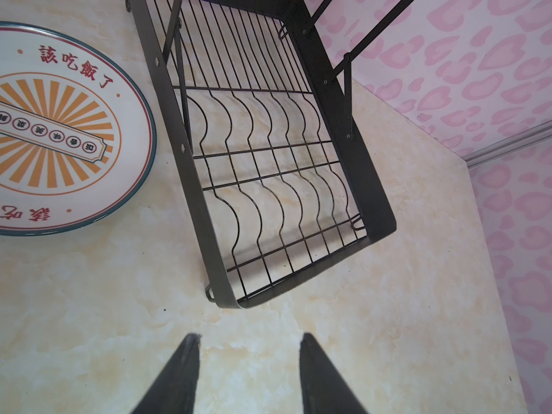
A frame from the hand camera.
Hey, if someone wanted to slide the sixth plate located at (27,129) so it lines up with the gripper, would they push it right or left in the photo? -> right
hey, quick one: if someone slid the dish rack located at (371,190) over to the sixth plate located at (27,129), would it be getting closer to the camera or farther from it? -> closer
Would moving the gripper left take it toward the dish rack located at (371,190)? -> No
